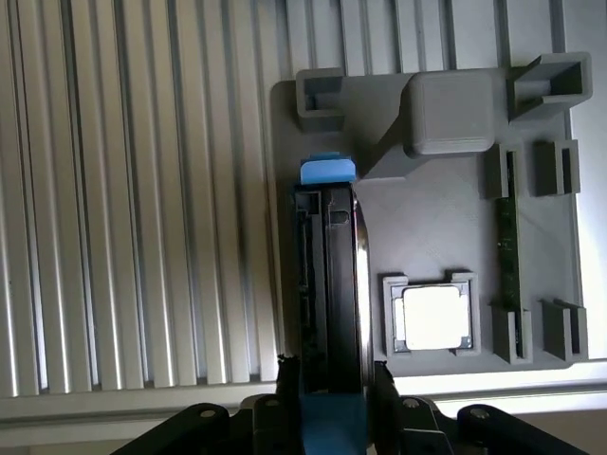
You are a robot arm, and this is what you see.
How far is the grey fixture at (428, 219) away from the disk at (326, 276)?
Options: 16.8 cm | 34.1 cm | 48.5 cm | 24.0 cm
16.8 cm
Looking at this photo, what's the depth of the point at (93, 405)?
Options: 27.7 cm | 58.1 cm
27.7 cm
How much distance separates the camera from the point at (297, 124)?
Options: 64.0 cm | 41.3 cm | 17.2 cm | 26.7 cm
26.7 cm
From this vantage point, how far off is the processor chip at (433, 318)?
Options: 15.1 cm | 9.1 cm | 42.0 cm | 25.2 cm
25.2 cm
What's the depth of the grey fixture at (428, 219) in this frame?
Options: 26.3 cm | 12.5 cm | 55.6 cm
26.3 cm
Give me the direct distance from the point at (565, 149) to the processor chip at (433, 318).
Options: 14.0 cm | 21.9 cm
14.0 cm
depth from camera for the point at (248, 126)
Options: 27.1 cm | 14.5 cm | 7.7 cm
27.1 cm
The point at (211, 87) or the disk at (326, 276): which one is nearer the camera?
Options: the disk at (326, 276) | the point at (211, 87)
the disk at (326, 276)
